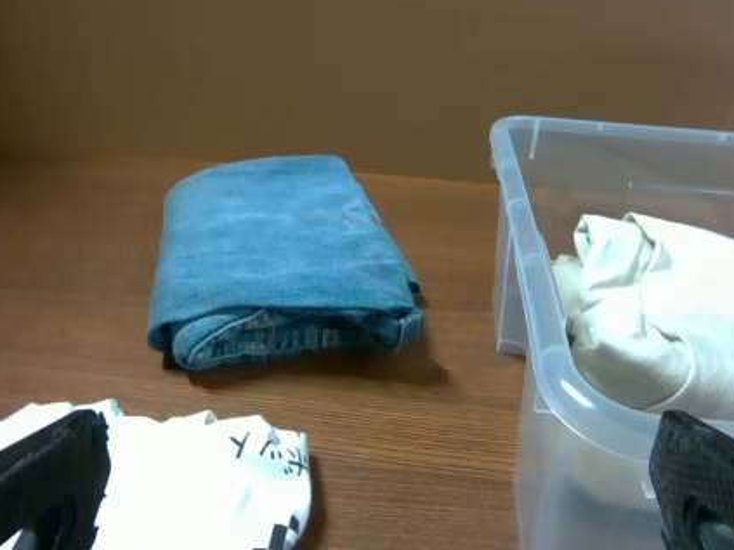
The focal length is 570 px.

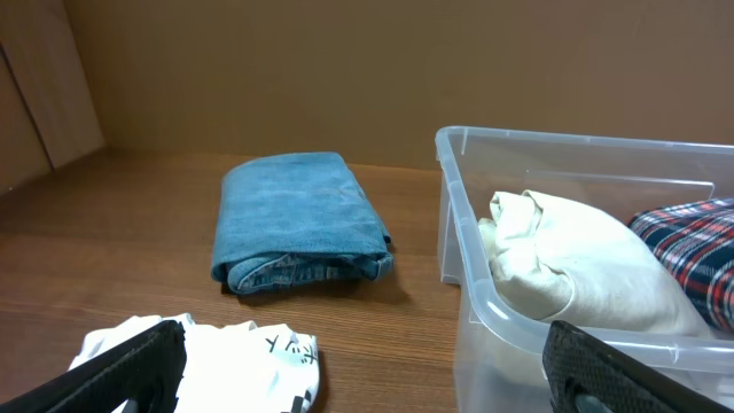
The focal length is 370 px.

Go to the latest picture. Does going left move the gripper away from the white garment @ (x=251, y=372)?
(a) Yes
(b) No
(b) No
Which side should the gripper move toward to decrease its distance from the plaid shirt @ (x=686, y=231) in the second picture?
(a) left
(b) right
(b) right
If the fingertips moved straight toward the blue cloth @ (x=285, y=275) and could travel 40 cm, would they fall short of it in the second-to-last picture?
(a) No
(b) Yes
(a) No
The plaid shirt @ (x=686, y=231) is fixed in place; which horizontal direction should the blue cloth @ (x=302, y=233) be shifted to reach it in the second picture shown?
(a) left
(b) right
(b) right
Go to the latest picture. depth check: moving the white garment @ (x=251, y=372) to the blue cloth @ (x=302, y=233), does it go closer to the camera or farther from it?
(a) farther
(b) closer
(a) farther
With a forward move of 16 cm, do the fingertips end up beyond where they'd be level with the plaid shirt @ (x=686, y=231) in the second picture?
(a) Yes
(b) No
(b) No
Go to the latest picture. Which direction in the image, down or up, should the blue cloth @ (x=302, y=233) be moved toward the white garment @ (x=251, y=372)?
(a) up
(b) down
(b) down
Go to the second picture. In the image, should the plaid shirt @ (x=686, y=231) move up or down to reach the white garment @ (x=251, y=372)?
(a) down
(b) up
(a) down
